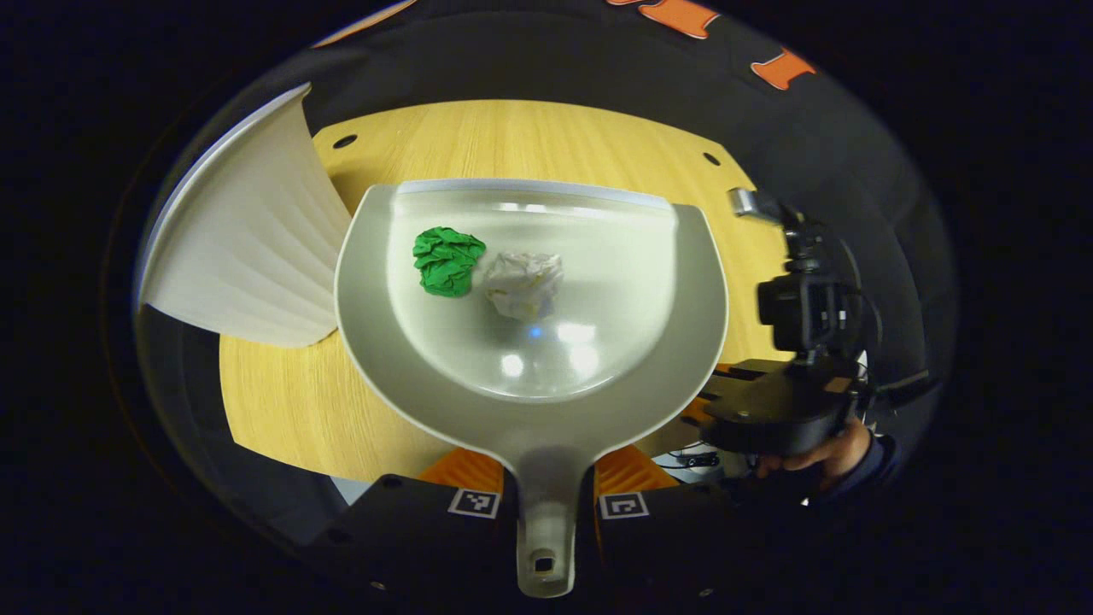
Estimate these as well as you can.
If the image were mistakenly rotated a full 360 degrees, which side of centre would the grey dustpan land on, left or right?
A) left B) right
A)
If the photo were mistakenly rotated 180 degrees and then flipped top-to-bottom, which side of centre would the grey dustpan be on, right or left?
A) right B) left
A)
